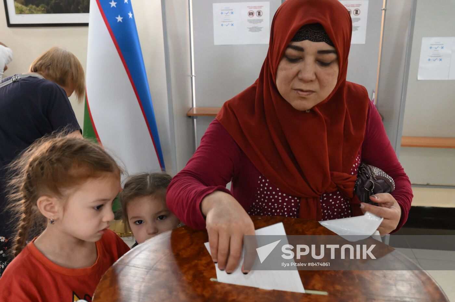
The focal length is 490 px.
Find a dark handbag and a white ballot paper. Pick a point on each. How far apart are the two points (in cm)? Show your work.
Dark handbag: pixel (372, 182), depth ≈ 122.4 cm
White ballot paper: pixel (263, 276), depth ≈ 91.3 cm
Gap across the image ≈ 33.3 cm
Depth gap = 122.4 - 91.3 = 31.1 cm
Distance = √(gap across the image² + depth gap²) = √(33.3² + 31.1²) = 45.6 cm
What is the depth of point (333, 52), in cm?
114.0
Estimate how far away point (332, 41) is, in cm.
112.6
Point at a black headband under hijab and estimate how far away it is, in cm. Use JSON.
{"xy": [312, 34], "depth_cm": 112.5}
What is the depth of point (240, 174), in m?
1.29
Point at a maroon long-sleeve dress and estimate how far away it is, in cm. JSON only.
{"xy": [264, 193], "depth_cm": 125.3}
